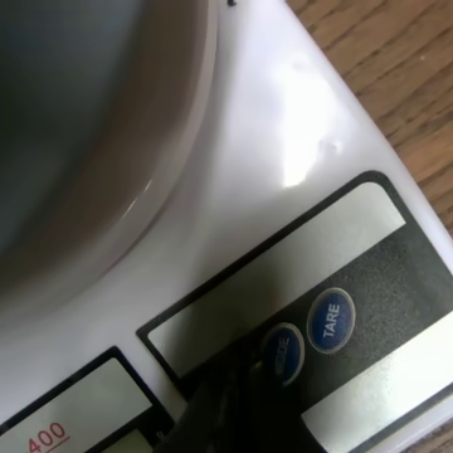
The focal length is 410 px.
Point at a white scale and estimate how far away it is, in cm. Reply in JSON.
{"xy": [293, 165], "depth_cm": 9.3}
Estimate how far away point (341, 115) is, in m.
0.093
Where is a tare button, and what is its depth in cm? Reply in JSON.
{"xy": [330, 321], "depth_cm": 9.5}
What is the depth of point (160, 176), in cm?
9.2
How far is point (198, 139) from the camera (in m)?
0.093
